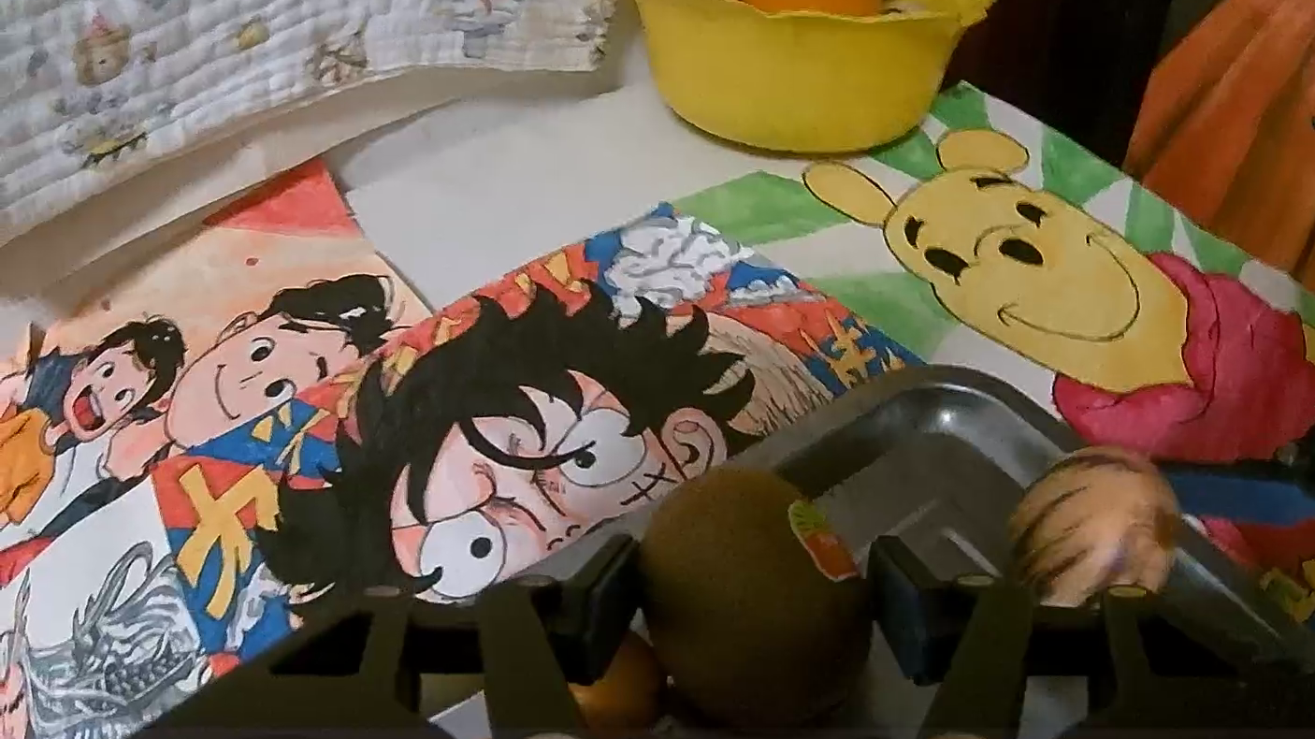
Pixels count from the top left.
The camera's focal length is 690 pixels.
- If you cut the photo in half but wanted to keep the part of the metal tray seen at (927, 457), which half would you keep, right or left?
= right
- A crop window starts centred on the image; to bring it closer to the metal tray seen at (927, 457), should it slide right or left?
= right
